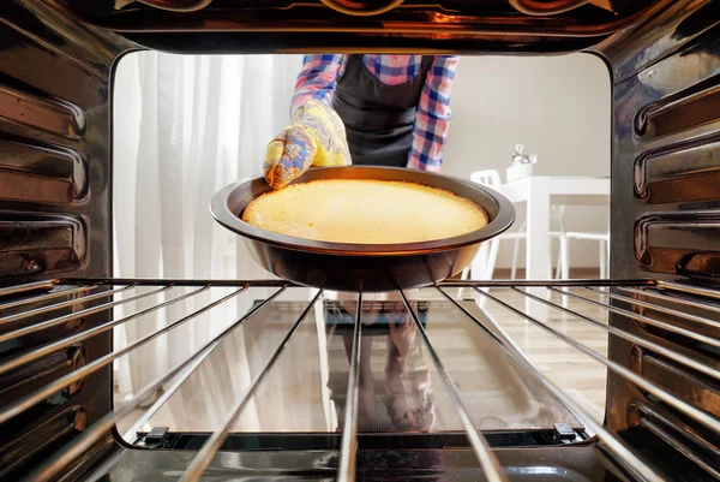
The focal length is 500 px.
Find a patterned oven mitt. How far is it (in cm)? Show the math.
Position in the image: (306, 144)
Opposite edges: (265, 177), (340, 119)
Apparent span = √((340 - 265)² + (177 - 119)²) = 95 px
Real span ≈ 13.1 cm
Distance from the camera = focal length × real span / apparent span = 500 × 13.1 / 95 = 68.9 cm
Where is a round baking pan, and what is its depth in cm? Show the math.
Position in the image: (364, 255)
Opposite edges: (225, 226), (510, 224)
Apparent span = √((510 - 225)² + (226 - 224)²) = 285 px
Real span ≈ 26.7 cm
Distance from the camera = focal length × real span / apparent span = 500 × 26.7 / 285 = 46.8 cm
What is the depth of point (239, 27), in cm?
46.3
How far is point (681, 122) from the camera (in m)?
0.510
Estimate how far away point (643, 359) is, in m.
0.554
